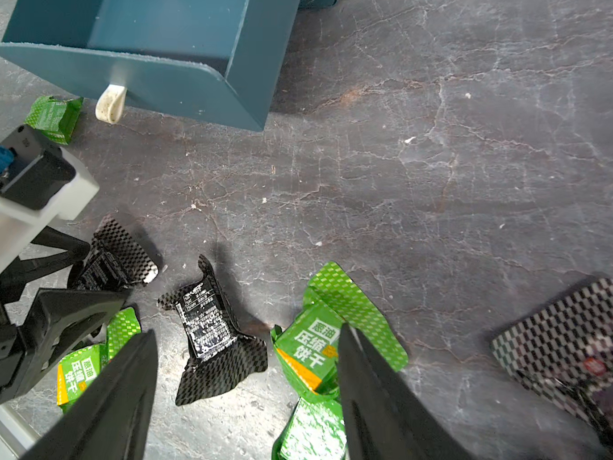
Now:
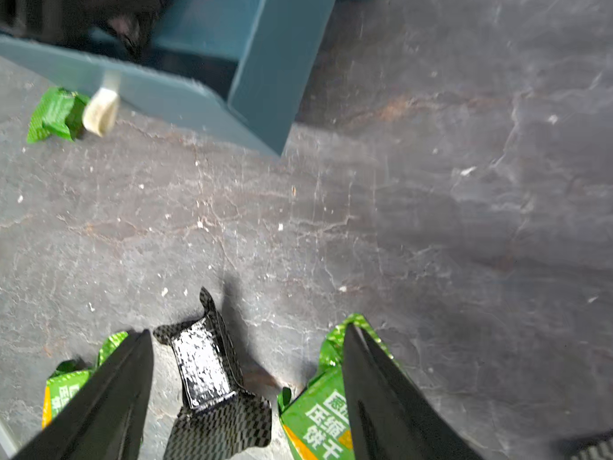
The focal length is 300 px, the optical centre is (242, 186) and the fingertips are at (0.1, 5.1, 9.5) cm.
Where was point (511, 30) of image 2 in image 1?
[435, 29]
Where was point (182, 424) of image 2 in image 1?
[189, 375]
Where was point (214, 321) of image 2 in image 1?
[213, 283]
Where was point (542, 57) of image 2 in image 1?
[458, 49]
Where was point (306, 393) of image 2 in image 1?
[294, 324]
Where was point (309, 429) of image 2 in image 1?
[298, 348]
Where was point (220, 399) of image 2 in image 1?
[221, 348]
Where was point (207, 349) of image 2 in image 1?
[208, 306]
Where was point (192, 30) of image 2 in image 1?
[182, 36]
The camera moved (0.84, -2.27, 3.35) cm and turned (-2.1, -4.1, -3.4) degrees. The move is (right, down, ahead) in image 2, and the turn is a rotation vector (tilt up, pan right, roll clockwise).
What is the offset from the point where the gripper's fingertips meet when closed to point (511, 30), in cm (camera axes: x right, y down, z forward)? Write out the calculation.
In image 1: (435, 29)
Lens distortion: small
Corrected for the turn = (435, 29) rotated by (2.1, 4.1, 3.4) degrees = (481, 19)
Disparity in x = 481 - 511 = -30 px
Pixels from centre = 481 - 242 = 239 px
Depth = (focal length · move right - pixels from centre · move ahead) / disparity = (300 · 0.84 - 239 · 3.35) / (-30) = (252 - 800.65) / (-30) = -548.65 / (-30) = 18.3 cm
Right of the camera ≈ 16.5 cm
Down from the camera ≈ -8.9 cm
From the fingertips = (right, down, depth) - fingertips = (16.5, -8.9, 18.3) - (0.1, 5.1, 9.5) = (16.4, -14.0, 8.8) cm
Between the fingers? no
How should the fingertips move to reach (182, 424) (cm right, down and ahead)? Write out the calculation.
In image 1: (189, 375)
Lens distortion: small
Corrected for the turn = (189, 375) rotated by (2.1, 4.1, 3.4) degrees = (201, 355)
Disparity in y = 355 - 424 = -69 px
Pixels from centre = 355 - 186 = 169 px
Depth = (focal length · move down - pixels from centre · move ahead) / disparity = (300 · (-2.27) - 169 · 3.35) / (-69) = (-681 - 566.15) / (-69) = -1247.15 / (-69) = 18.1 cm
Right of the camera ≈ -3.6 cm
Down from the camera ≈ 13.4 cm
From the fingertips = (right, down, depth) - fingertips = (-3.6, 13.4, 18.1) - (0.1, 5.1, 9.5) = (-3.7, 8.3, 8.6) cm
Between the fingers? no
